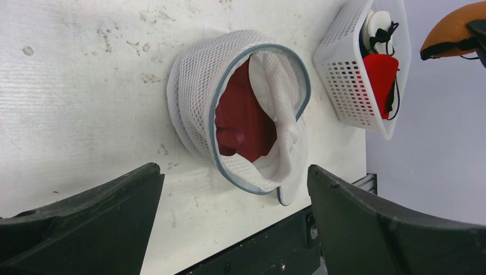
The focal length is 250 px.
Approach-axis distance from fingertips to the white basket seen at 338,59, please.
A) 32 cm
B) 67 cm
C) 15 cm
A)
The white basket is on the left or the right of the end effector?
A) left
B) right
B)
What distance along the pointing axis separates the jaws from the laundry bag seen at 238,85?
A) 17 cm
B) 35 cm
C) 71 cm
A)
